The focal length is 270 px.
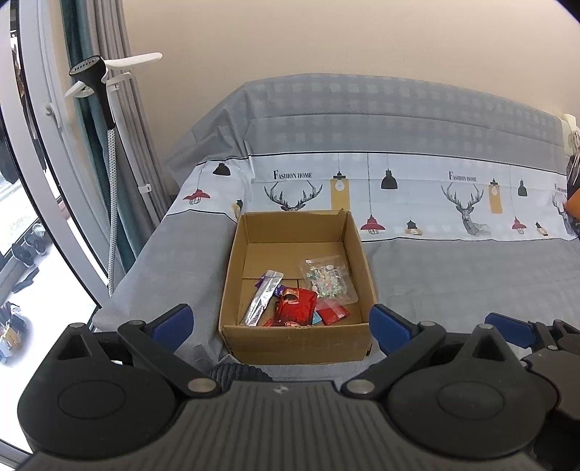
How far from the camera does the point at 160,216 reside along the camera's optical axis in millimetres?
1056

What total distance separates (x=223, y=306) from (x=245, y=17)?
38.37 inches

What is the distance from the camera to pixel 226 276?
0.538 m

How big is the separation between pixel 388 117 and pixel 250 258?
0.640 meters

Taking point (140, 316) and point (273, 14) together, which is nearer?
point (140, 316)

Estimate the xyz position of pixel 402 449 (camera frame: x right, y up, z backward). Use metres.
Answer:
(0.023, -0.041, -0.037)

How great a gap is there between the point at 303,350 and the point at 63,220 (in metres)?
1.024

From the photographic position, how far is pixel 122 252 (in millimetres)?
1044

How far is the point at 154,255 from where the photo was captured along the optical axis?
54.7 centimetres

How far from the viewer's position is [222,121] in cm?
84.4

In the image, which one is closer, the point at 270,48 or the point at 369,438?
the point at 369,438

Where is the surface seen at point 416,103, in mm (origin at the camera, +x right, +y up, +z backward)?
(453, 474, -748)

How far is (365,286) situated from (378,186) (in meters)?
0.447

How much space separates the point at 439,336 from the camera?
81 millimetres

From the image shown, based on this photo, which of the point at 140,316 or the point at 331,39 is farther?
the point at 331,39

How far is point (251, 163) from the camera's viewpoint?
88.0 centimetres

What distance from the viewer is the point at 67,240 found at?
32.98 inches

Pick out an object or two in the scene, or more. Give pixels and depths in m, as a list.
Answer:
- open cardboard box (295,342): 0.470 m
- white stand (116,79): 0.609 m
- silver stick packet (262,296): 0.594 m
- small red sachet (334,314): 0.557 m
- red packet (297,308): 0.560 m
